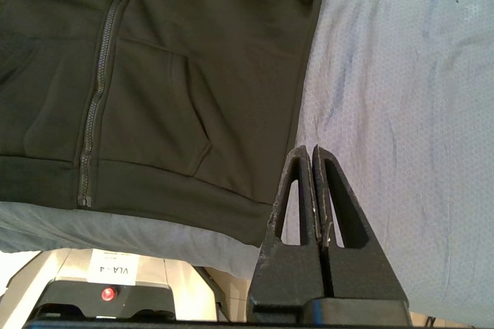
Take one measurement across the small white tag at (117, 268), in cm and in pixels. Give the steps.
True size ≈ 11.5 cm
Edge pixels: (89, 265), (137, 271)
Size in the image = √((137 − 89)² + (271 − 265)²) = 48 px
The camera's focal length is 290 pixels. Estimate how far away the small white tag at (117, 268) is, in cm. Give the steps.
Distance = focal length × true size / size in the image = 290 × 11.5 / 48 = 69.5 cm
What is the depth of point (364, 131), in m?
0.359
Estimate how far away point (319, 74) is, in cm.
36.5
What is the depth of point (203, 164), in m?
0.334
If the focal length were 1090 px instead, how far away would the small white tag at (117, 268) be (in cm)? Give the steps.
Distance = focal length × true size / size in the image = 1090 × 11.5 / 48 = 261.1 cm
